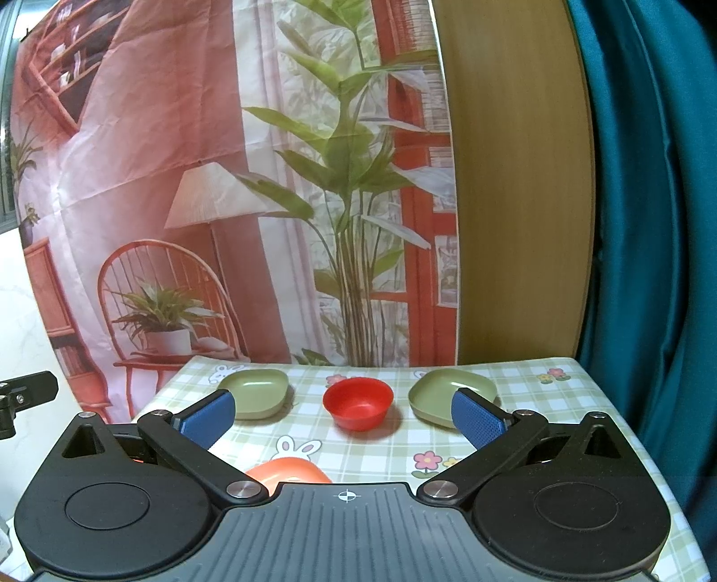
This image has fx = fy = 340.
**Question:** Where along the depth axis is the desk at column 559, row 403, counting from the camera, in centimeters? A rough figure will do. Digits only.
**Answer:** 50

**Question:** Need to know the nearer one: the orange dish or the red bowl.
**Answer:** orange dish

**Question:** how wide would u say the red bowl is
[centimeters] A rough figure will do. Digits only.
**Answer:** 11

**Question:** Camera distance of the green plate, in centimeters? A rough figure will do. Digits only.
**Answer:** 64

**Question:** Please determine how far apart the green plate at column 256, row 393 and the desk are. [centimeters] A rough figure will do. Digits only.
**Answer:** 59

